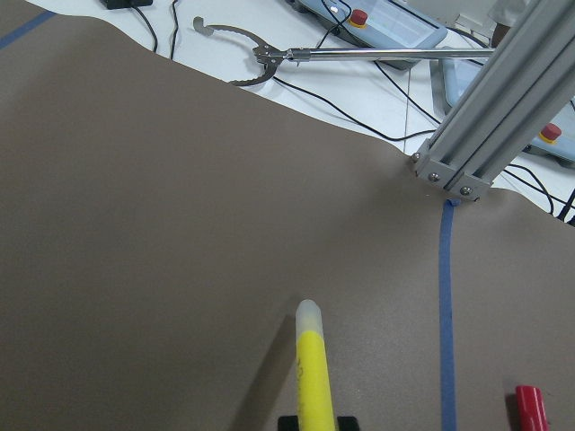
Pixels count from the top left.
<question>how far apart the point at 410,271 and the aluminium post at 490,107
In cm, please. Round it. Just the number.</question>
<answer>14</answer>
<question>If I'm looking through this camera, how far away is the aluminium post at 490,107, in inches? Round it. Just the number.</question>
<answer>13</answer>
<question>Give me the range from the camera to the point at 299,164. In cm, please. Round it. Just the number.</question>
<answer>35</answer>
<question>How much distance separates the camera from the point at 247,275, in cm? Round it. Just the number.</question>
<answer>27</answer>
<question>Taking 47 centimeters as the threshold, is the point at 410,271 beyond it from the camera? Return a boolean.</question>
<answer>False</answer>
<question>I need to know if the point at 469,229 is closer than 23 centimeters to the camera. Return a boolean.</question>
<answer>False</answer>
